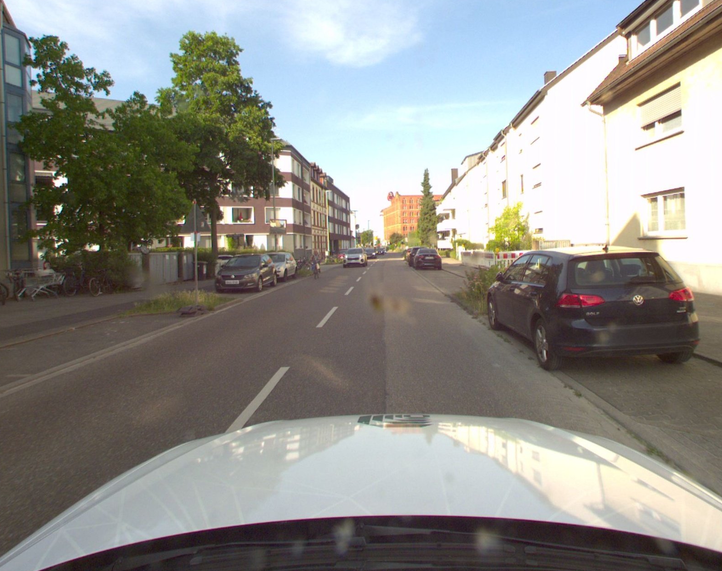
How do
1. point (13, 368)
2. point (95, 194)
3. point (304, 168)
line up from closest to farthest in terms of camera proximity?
1. point (13, 368)
2. point (95, 194)
3. point (304, 168)

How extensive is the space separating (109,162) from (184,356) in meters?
15.8

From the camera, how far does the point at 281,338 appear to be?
7889 mm

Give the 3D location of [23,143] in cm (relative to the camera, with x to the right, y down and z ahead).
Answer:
(-1588, -670, 2146)

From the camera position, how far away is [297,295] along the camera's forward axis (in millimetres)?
15317

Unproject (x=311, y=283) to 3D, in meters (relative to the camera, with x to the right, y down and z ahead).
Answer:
(-2.23, -0.13, 20.72)

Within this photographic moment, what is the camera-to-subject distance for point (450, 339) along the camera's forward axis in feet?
23.6

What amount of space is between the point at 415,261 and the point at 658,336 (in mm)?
24788

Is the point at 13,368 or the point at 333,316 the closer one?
the point at 13,368

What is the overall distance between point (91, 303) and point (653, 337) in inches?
600

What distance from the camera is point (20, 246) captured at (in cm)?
2215

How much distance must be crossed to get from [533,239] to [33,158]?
24079mm

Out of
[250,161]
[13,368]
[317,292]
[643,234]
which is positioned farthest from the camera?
[250,161]

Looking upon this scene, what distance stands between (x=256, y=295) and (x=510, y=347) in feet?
36.7

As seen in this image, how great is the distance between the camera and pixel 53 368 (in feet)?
21.3

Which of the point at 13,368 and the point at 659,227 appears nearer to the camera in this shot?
the point at 13,368

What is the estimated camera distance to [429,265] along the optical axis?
1154 inches

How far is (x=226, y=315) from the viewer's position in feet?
37.0

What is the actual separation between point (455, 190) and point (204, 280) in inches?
1632

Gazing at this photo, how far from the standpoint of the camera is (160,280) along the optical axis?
21.9 meters

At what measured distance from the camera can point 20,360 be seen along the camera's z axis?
7128 millimetres

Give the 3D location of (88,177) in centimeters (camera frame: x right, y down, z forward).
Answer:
(-1117, -444, 1861)
